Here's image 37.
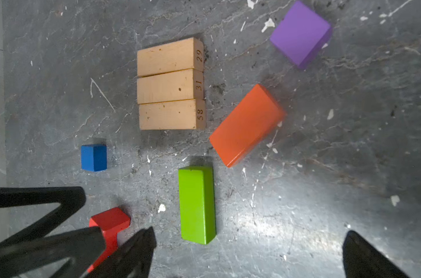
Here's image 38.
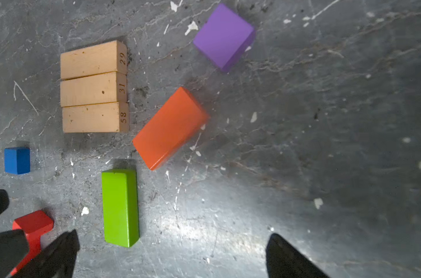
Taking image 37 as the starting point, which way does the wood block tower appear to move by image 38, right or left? Left.
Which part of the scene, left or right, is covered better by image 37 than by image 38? Left.
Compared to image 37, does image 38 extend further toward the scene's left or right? Right.
